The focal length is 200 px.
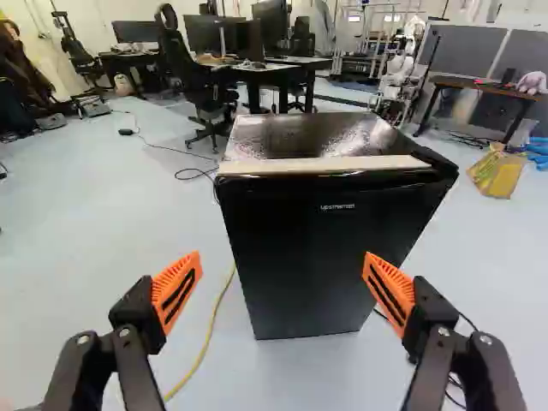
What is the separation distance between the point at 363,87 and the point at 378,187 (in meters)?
5.088

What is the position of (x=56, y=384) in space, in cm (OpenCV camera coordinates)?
(-9.4, 7.1, 7.9)

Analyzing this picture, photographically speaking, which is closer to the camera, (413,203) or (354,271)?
(413,203)

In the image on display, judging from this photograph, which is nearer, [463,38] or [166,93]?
[463,38]

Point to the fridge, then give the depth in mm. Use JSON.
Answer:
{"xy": [294, 137], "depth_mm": 531}

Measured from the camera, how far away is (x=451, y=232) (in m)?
1.394

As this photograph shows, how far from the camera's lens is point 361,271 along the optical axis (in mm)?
590

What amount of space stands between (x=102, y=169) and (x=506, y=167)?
11.890ft

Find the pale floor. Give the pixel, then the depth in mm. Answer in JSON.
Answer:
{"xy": [94, 222], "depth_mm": 1442}

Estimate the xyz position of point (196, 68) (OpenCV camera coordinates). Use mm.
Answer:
(-763, -1292, 1813)

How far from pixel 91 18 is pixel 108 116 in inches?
92.78

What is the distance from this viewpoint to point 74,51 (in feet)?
12.377

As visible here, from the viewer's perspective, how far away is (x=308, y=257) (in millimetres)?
523

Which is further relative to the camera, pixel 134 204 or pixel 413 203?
pixel 134 204

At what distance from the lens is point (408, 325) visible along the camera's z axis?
0.116 meters

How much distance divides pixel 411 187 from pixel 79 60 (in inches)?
247.29

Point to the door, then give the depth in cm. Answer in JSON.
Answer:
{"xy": [300, 258], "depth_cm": 52.3}

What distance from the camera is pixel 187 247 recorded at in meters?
1.271

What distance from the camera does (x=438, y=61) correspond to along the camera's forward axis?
8.024 ft

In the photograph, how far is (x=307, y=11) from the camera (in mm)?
5035
